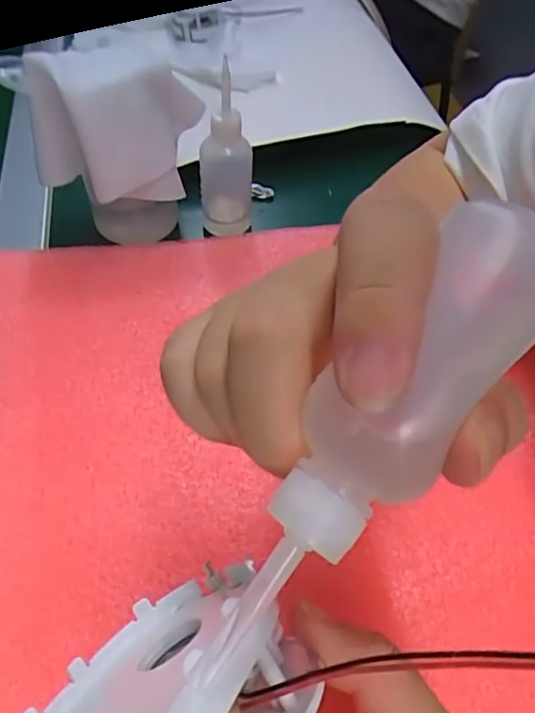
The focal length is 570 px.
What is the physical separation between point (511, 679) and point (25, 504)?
8.97 inches

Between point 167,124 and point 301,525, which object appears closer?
point 301,525

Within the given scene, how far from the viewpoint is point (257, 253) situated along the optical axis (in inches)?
15.32

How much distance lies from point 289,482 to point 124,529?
0.167m

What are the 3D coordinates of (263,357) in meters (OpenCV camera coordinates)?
(-0.001, 0.000, 0.122)

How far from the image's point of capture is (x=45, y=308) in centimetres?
34.5

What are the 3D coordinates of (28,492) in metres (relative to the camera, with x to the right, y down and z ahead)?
(-0.116, 0.066, 0.275)

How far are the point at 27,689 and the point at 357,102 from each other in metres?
0.820

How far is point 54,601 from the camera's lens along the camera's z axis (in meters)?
0.244

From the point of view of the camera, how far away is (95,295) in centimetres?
35.5

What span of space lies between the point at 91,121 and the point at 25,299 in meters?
0.113

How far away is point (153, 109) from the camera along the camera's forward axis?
0.347 metres

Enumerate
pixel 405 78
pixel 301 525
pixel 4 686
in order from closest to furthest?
1. pixel 301 525
2. pixel 4 686
3. pixel 405 78

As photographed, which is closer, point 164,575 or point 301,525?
point 301,525

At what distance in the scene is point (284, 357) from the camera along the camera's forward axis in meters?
0.122

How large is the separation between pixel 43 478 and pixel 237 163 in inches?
9.38

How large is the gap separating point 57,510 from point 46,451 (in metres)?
0.033

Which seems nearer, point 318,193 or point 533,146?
point 533,146

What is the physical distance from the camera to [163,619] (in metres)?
0.170

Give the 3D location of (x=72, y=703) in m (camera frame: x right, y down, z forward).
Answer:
(-0.050, 0.089, 0.146)

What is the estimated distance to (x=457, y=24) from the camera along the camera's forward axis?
36.62 inches

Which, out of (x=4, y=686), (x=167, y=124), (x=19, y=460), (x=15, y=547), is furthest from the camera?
(x=167, y=124)

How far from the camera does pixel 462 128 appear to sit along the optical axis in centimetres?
30.6
